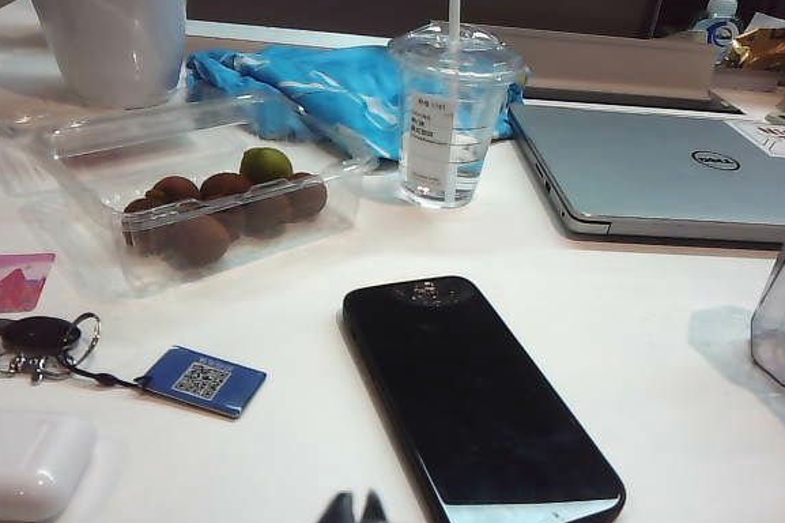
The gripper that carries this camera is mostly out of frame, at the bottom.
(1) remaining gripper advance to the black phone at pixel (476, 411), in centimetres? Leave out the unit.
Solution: 15.1
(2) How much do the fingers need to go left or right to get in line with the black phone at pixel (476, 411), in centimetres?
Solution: 3.5 right
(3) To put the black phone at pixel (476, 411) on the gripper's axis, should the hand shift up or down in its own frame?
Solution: down
